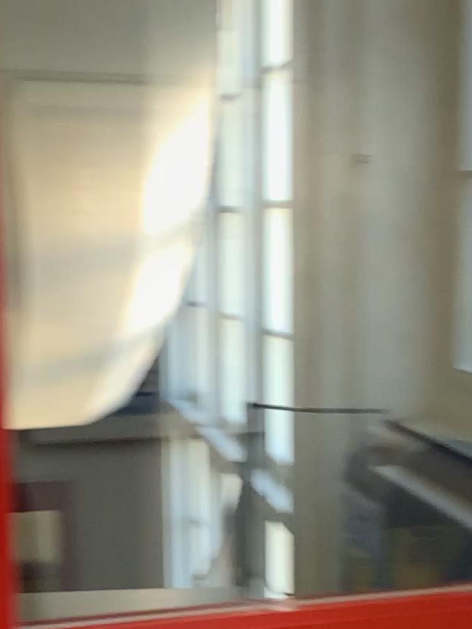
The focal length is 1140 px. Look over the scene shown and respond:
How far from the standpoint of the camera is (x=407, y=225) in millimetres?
3972

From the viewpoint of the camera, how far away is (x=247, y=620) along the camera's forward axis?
5.21ft

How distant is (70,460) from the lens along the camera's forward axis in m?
4.47

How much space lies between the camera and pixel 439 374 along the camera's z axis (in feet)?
12.5

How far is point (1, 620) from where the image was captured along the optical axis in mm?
1520

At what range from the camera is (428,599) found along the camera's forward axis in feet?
5.28

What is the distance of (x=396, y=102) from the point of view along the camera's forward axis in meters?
4.01
